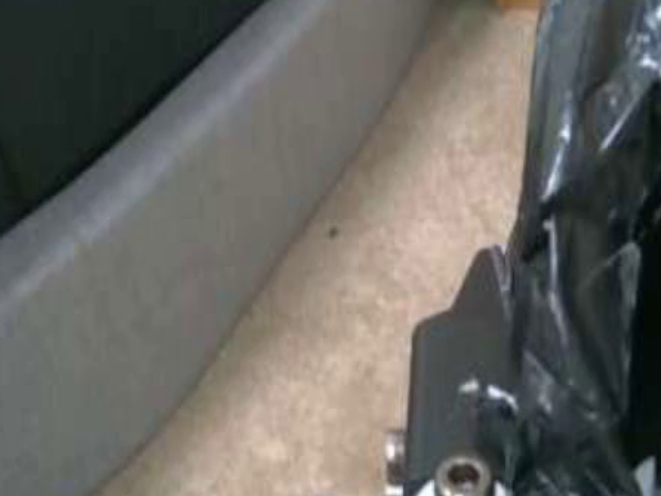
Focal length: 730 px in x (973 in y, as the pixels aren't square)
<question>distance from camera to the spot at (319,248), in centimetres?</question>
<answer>75 cm</answer>
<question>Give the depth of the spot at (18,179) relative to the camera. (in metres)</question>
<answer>0.51 m</answer>
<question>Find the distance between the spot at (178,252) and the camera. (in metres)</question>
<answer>0.60 m</answer>
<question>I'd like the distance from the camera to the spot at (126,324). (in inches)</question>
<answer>22 in</answer>
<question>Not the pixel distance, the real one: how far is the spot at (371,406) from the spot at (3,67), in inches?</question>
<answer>13 in</answer>
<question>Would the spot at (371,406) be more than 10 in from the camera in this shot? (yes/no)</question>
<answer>yes</answer>
